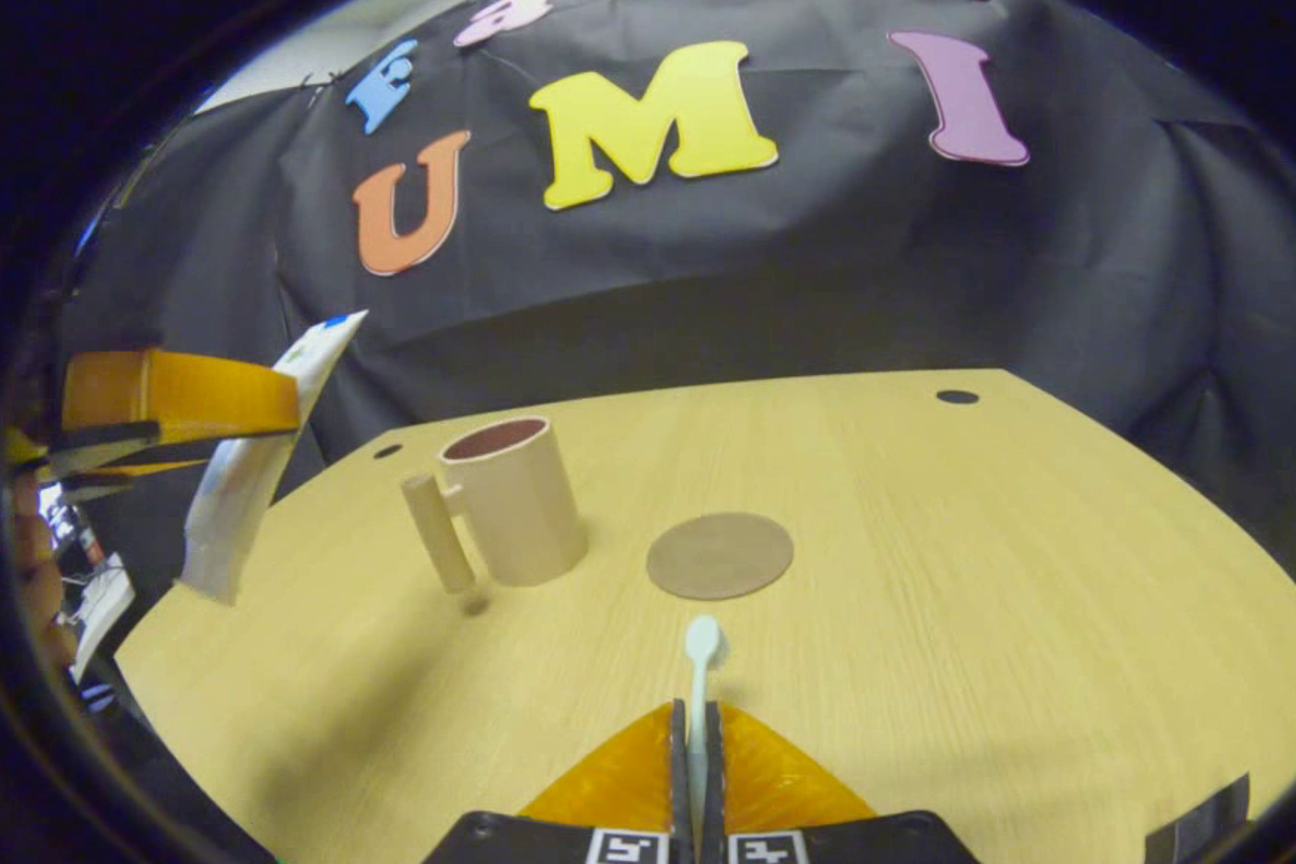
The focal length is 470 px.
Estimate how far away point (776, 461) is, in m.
0.393
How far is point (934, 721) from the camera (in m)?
0.153
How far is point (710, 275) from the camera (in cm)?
55.7
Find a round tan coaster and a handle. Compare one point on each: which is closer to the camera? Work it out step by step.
Round tan coaster: at (723, 553), depth ~ 28.6 cm
Handle: at (427, 501), depth ~ 21.5 cm
Compare the depths: 21.5 < 28.6
Answer: handle
